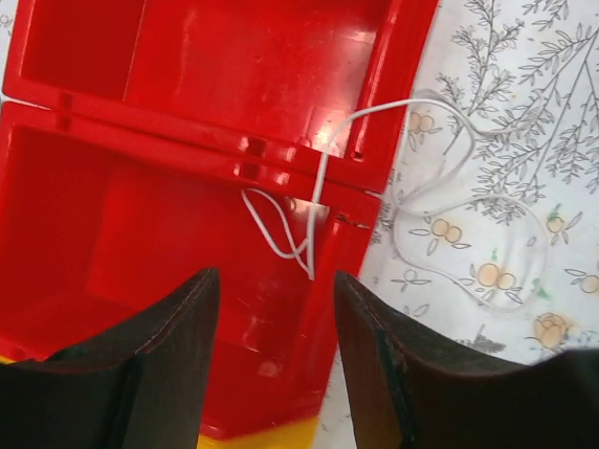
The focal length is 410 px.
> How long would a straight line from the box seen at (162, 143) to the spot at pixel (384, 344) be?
Approx. 13.0 centimetres.
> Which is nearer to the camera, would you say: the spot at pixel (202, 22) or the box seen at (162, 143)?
The box seen at (162, 143).
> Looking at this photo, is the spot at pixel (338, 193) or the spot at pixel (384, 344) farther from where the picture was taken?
The spot at pixel (338, 193).
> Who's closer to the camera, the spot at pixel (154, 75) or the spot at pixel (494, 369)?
The spot at pixel (494, 369).
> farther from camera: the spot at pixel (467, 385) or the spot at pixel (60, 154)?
The spot at pixel (60, 154).
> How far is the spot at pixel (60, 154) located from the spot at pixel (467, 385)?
Approx. 22.5 centimetres.
